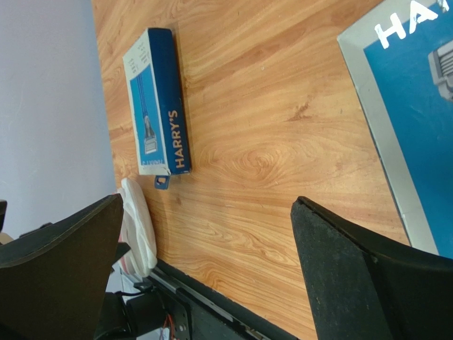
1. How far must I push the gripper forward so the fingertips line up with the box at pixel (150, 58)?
Approximately 27.8cm
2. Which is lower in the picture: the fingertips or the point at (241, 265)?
The point at (241, 265)
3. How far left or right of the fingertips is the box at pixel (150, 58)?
7.2cm left
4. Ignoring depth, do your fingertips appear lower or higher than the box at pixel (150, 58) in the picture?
Lower
